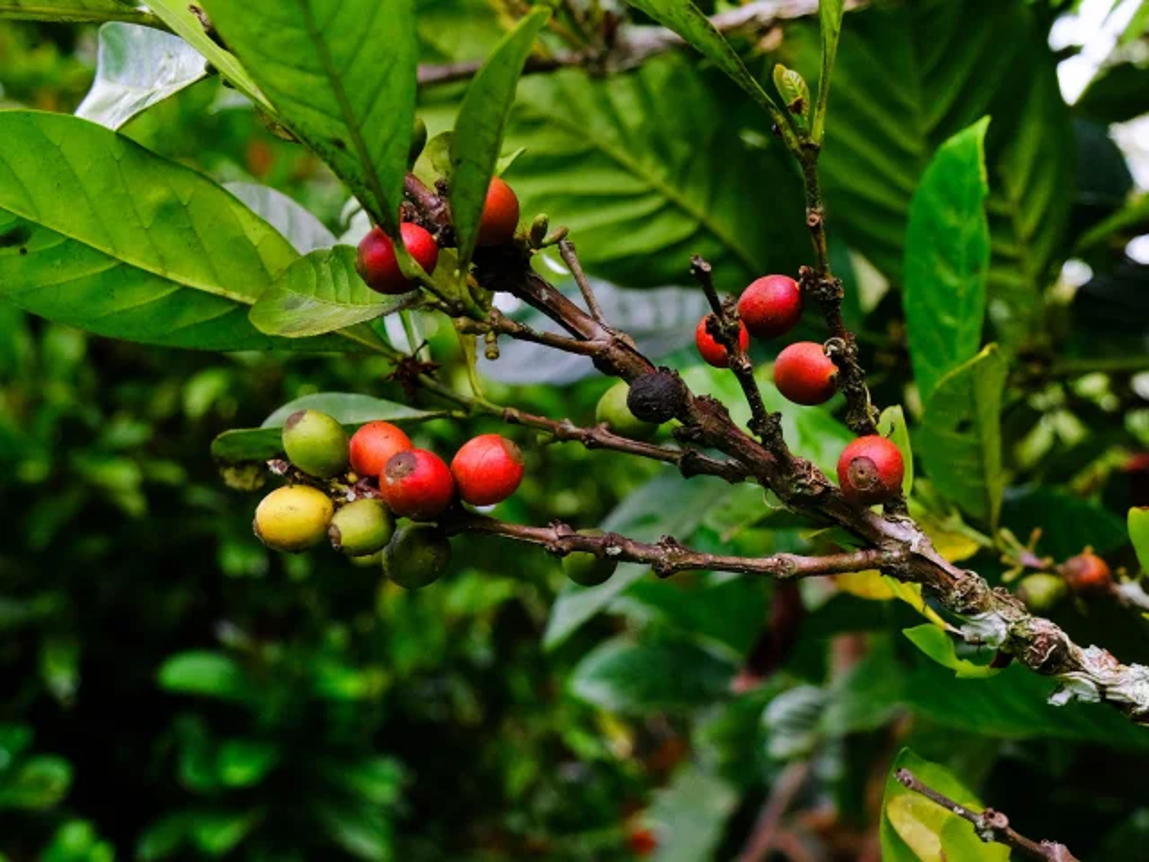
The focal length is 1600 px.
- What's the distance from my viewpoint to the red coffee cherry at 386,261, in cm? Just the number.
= 29.5
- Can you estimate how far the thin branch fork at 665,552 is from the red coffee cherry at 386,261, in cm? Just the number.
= 7.6
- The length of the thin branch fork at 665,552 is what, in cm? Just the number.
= 8.5
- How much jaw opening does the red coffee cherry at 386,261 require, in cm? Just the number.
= 1.5
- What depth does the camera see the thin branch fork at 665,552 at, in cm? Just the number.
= 30.7
